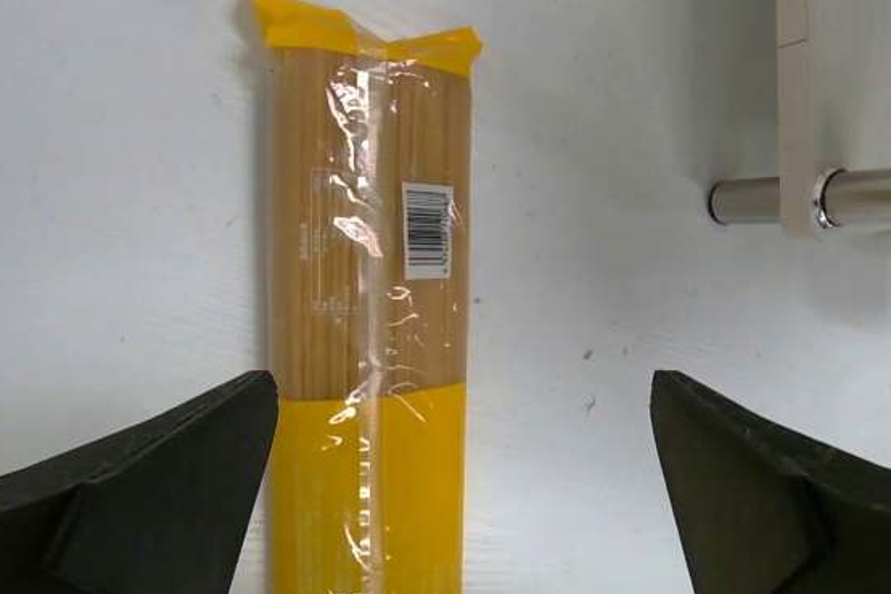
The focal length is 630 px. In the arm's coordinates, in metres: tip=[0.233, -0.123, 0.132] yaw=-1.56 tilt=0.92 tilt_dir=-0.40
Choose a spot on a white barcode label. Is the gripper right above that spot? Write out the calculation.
White barcode label: at (427, 202)
Spot straight below the gripper: (347, 341)
Offset right in the picture ≈ 0.035 m
Offset up in the picture ≈ 0.054 m
Picture right, in the arm's axes = (cos(yaw), sin(yaw)) = (cos(-1.56), sin(-1.56)) = (0.011, -1.000)
Picture up, in the arm's axes = (-sin(yaw), cos(yaw)) = (1.000, 0.011)
Move = offset right * picture right + offset up * picture up = 0.035 * (0.011, -1.000) + 0.054 * (1.000, 0.011) = (0.054, -0.034) m
New position = tip + move = (0.233, -0.123) + (0.054, -0.034) = (0.287, -0.157) m
Distance to move = sqrt(0.054^2 + (-0.034)^2) = 0.064 m
Lined up (within 0.02 m)? 0.064 >= 0.02, so no
